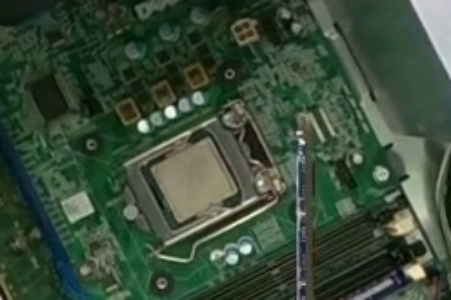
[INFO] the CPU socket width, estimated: 67 millimetres
